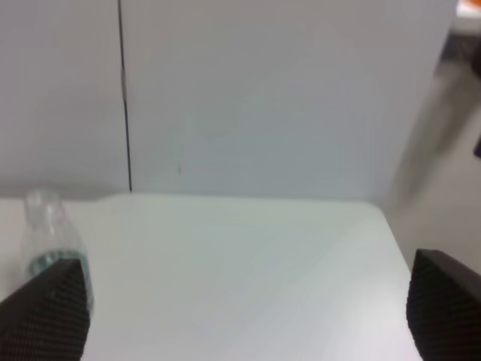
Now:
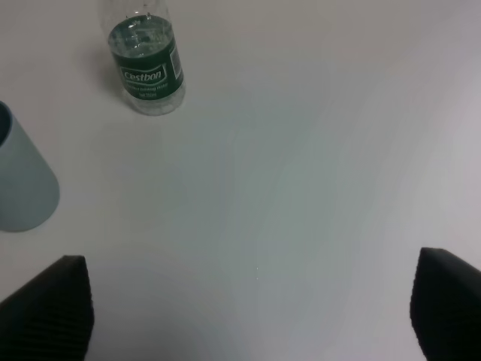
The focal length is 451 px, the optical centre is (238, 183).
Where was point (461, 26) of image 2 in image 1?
[345, 260]
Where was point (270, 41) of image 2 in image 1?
[186, 265]
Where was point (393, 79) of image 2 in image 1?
[291, 309]
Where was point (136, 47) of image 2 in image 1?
hidden
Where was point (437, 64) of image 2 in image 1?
[327, 296]
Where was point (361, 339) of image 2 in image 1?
out of view
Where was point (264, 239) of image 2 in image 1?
out of view
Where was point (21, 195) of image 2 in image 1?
out of view
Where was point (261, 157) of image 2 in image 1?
out of view
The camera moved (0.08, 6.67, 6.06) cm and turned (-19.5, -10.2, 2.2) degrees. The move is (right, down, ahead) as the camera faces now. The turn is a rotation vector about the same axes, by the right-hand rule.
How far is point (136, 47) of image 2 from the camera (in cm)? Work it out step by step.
In image 1: hidden, so can't triangulate
Depth ≈ 36.9 cm
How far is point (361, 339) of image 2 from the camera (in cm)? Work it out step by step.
In image 1: out of view, so can't triangulate
Depth ≈ 31.4 cm
